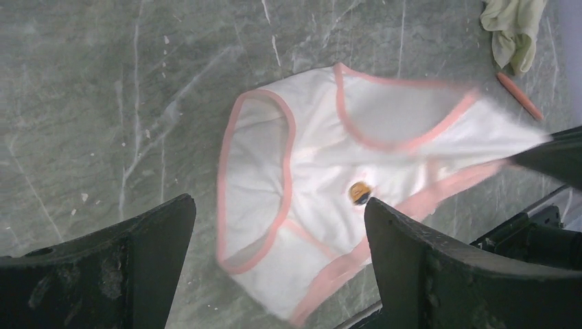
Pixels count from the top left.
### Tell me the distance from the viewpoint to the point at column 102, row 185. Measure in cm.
23.1 cm

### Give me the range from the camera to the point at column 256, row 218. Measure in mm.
286 mm

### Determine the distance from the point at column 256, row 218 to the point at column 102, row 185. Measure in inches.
5.2 in

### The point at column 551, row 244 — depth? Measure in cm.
44.0 cm

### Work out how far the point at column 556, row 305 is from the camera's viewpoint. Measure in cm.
4.6 cm

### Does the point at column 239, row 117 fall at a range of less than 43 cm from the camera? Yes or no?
Yes

